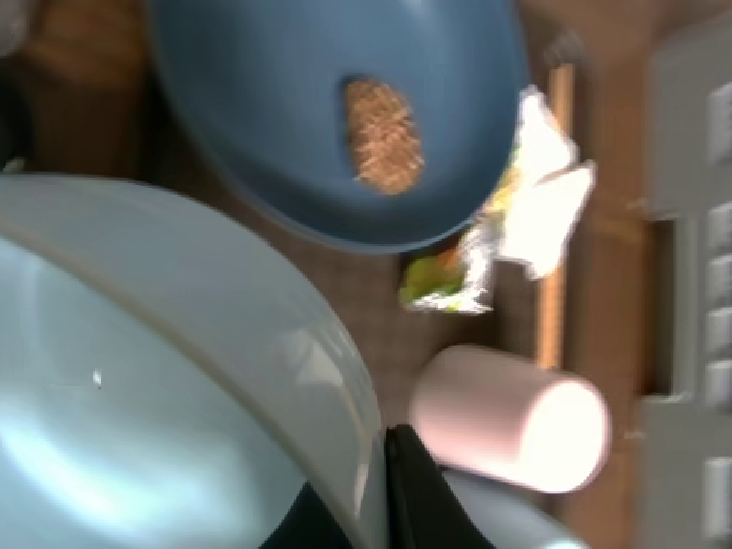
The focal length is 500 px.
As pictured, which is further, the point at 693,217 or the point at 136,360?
the point at 693,217

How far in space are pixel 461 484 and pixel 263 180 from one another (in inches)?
7.97

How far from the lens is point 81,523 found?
0.129 m

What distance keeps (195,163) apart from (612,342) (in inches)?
13.26

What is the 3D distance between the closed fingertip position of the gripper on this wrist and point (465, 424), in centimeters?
18.0

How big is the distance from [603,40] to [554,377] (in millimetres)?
310

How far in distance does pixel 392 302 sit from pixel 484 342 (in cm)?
7.5

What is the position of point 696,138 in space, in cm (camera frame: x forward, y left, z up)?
(39.2, -26.7, 11.0)

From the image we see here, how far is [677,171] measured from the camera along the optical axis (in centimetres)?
40.0

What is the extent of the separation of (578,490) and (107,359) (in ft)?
1.178

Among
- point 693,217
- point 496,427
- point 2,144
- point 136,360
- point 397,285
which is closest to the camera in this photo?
point 136,360

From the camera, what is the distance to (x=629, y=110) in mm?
419

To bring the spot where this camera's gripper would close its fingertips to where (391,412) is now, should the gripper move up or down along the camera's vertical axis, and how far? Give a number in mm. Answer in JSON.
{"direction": "down", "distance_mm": 46}

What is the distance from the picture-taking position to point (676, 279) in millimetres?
393

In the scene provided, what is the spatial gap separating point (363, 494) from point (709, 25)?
49.0 cm

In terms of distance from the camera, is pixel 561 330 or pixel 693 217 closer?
pixel 561 330

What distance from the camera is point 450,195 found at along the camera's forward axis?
0.913 ft

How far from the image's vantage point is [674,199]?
15.74 inches

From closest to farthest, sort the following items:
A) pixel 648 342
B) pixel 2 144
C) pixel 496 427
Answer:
pixel 2 144 < pixel 496 427 < pixel 648 342

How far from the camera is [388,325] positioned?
288 mm

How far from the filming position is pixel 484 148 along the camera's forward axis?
0.940ft

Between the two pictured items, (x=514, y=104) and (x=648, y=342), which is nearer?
(x=514, y=104)

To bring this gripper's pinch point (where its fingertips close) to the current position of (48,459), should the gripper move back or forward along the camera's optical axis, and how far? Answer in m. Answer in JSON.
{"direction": "forward", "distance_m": 0.032}

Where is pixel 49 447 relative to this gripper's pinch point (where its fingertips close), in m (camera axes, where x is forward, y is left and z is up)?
(0.032, 0.082, -0.011)

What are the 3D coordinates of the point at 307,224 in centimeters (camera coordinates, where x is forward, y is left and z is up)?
(22.5, 2.6, 2.2)

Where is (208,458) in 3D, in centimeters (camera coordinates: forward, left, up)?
(13.0, 4.1, -4.8)

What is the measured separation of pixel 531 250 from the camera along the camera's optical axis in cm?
32.4
